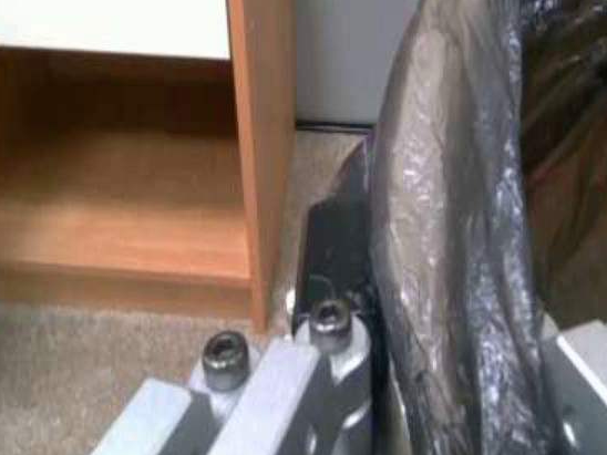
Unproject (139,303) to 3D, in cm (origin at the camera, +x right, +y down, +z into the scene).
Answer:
(-19.3, 6.7, 67.2)

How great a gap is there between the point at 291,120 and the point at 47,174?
1.070 feet

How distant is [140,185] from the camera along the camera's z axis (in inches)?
27.93

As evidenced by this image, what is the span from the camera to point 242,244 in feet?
2.128

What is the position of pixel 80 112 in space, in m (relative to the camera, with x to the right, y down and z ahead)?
(-0.316, -0.124, 0.796)

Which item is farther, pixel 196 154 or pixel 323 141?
pixel 323 141

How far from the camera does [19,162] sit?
2.412 ft

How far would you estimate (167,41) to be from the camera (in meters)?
0.453

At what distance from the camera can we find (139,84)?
0.837m

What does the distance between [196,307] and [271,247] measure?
0.103 m

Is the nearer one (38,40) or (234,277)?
(38,40)

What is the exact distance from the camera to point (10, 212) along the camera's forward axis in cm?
68.2

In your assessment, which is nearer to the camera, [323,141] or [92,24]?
[92,24]

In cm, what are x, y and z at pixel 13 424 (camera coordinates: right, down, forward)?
(-29.7, 15.1, 60.1)

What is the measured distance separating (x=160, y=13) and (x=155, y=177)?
0.974ft

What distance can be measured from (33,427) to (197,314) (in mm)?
185

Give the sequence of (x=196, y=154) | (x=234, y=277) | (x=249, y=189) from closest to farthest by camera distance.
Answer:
(x=249, y=189) < (x=234, y=277) < (x=196, y=154)

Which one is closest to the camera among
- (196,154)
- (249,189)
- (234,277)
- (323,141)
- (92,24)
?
(92,24)

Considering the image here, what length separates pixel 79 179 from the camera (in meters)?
0.716

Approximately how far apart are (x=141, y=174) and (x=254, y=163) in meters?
0.258

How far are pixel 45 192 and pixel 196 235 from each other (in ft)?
0.664

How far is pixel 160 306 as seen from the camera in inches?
26.43

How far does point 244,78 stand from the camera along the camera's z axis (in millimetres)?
468
